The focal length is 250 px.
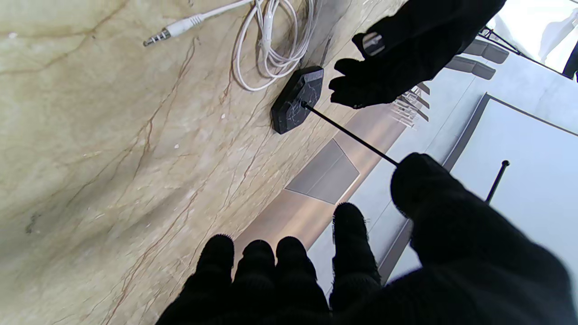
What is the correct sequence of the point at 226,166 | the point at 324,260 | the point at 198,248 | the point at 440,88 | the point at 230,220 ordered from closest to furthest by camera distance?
the point at 226,166 → the point at 198,248 → the point at 230,220 → the point at 324,260 → the point at 440,88

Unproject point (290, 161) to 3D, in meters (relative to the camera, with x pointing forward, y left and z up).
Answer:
(0.479, -0.003, 0.002)

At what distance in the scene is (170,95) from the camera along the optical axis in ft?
0.560

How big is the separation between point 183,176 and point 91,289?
13.8 cm

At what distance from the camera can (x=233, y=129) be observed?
0.845ft

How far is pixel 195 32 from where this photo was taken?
15.6 centimetres

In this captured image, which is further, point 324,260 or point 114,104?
point 324,260

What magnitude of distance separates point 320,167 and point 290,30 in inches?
18.34

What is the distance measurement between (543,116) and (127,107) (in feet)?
4.281

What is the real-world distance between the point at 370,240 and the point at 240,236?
31.3 centimetres

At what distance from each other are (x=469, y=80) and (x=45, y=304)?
4.263 feet

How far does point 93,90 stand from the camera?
13.0cm

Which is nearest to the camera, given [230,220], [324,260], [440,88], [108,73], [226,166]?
[108,73]

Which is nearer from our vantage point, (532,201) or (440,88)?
(532,201)

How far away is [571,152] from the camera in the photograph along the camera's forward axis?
807 millimetres

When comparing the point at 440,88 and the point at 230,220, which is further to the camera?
the point at 440,88

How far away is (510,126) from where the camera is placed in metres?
0.872

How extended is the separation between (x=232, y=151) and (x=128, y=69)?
15.4 centimetres

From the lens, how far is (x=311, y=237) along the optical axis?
583mm

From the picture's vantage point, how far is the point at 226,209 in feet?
1.229

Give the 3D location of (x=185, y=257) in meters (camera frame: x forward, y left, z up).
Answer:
(0.367, 0.155, -0.143)

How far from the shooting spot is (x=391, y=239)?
610mm

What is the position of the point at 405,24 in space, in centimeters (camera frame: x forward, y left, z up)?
(17.9, -8.5, 10.1)
